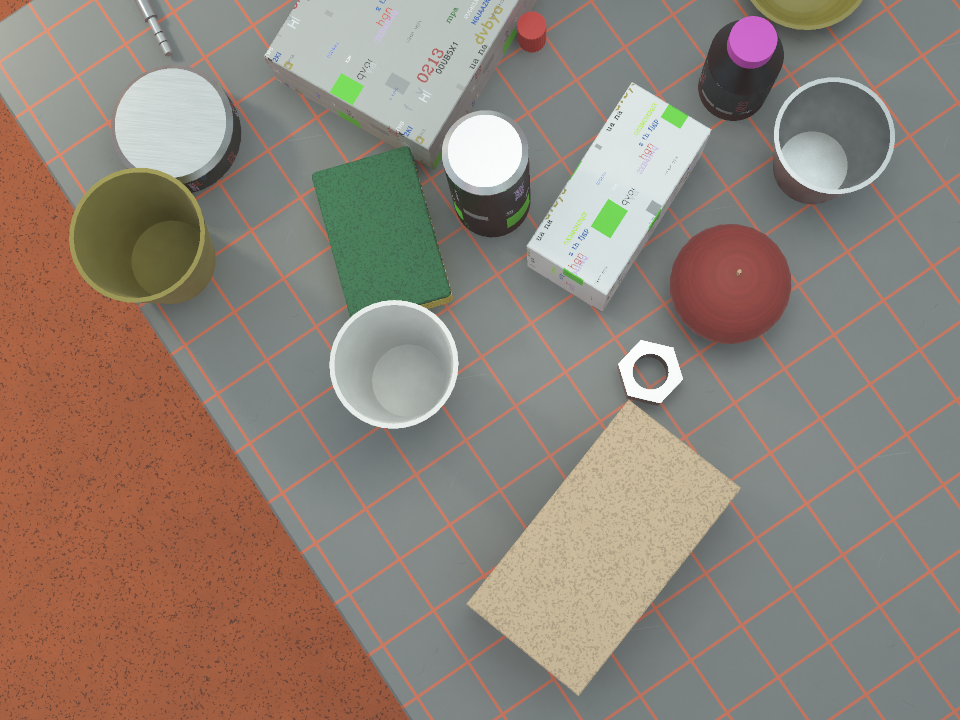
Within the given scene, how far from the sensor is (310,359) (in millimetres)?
999

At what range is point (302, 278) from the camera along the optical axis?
3.301ft

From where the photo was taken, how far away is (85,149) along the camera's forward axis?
3.360 ft

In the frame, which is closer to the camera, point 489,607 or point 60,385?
point 489,607

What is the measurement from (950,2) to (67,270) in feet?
3.39

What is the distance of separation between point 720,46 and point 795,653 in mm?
402

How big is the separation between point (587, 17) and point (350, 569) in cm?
41.9

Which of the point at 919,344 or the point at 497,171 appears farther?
the point at 919,344

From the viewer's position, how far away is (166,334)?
3.299 feet

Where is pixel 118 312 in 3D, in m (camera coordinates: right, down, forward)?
(-0.410, -0.054, 1.639)

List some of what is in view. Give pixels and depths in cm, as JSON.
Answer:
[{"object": "can", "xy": [488, 172], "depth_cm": 87.2}, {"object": "bottle", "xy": [740, 68], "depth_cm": 92.4}]

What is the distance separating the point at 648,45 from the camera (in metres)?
1.01

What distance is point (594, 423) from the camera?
3.233 ft

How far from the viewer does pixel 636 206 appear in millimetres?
928

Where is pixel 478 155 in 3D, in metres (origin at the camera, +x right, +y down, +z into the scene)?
(-0.001, -0.124, 0.874)

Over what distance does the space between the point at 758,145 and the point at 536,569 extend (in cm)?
34.0

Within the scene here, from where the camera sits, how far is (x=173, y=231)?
1010 mm

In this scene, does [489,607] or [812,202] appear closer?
[489,607]
